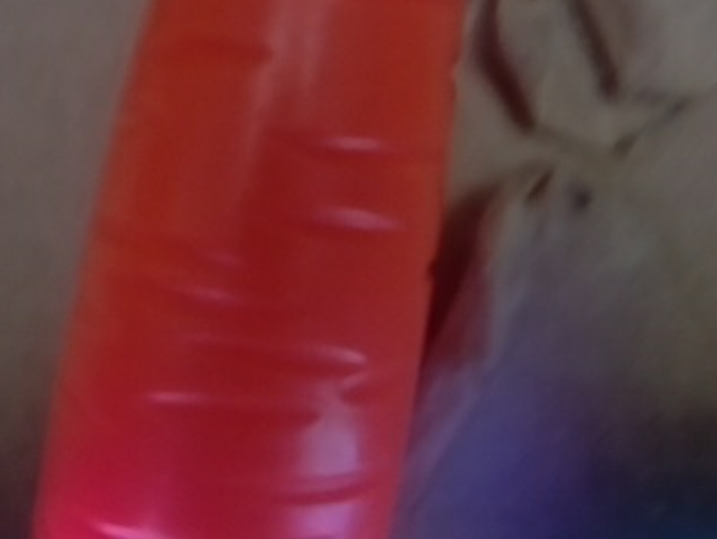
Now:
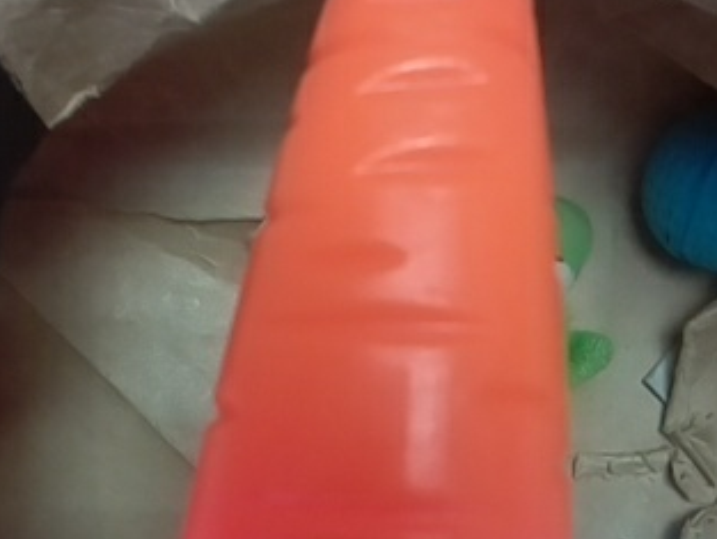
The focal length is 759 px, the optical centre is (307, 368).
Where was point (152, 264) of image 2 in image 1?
out of view
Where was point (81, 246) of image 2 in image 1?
out of view
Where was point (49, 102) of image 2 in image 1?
out of view
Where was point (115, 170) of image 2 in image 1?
out of view
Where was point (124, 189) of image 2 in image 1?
out of view
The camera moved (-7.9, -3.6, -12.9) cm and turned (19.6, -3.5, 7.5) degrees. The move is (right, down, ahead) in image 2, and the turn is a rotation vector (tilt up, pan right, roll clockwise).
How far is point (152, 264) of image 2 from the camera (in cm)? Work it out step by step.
Same point in image 1: out of view, so can't triangulate
Depth ≈ 18.7 cm
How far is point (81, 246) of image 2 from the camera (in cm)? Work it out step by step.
Same point in image 1: out of view, so can't triangulate
Depth ≈ 18.6 cm
